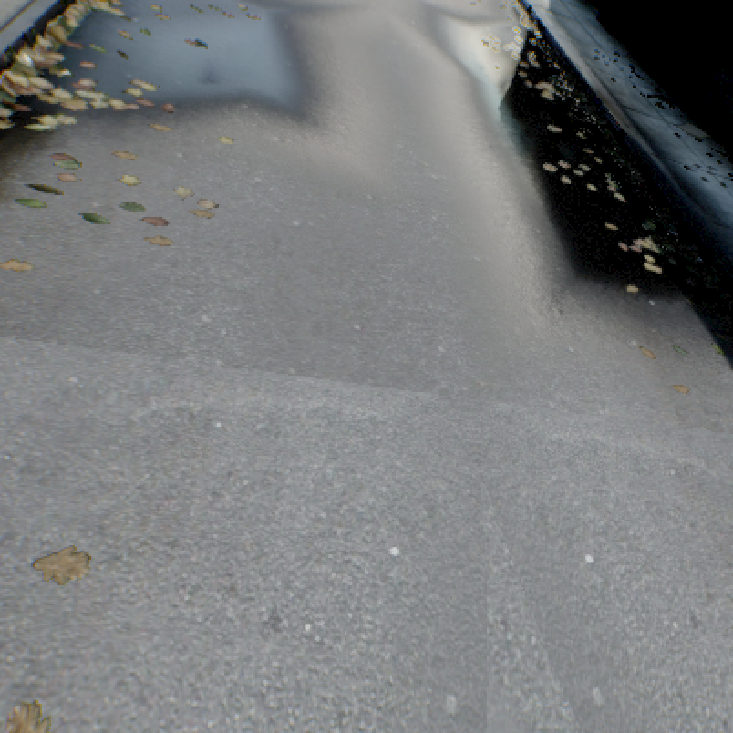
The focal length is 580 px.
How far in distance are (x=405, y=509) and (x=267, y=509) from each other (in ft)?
2.58

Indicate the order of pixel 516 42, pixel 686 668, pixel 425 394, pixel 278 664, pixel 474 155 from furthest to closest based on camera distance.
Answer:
pixel 516 42, pixel 474 155, pixel 425 394, pixel 686 668, pixel 278 664

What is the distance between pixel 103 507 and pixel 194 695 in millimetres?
1007

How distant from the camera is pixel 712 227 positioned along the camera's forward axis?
730 cm

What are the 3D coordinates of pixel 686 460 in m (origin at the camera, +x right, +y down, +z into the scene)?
(2.53, 0.74, 4.32)

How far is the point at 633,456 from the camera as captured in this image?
420 centimetres

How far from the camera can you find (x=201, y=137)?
5677 millimetres

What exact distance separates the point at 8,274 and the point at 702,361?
569 centimetres

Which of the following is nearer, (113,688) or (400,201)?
(113,688)

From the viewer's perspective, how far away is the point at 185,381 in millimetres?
3678

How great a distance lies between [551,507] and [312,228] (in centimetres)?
305

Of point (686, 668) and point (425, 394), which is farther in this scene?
point (425, 394)

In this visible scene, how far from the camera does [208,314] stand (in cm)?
412

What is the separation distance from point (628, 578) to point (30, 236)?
14.7 ft

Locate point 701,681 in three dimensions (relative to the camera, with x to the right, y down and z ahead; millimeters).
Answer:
(1900, 1784, 3085)

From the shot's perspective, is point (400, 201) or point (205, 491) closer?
point (205, 491)

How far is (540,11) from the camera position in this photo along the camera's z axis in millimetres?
13489

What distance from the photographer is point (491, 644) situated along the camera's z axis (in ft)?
9.76

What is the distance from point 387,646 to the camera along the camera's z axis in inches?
113

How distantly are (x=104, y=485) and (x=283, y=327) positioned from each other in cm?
158

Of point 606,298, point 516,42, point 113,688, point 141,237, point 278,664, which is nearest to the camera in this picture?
point 113,688

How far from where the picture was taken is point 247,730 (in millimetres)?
2508

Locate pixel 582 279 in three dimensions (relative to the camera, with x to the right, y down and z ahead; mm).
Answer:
(2250, -897, 5800)
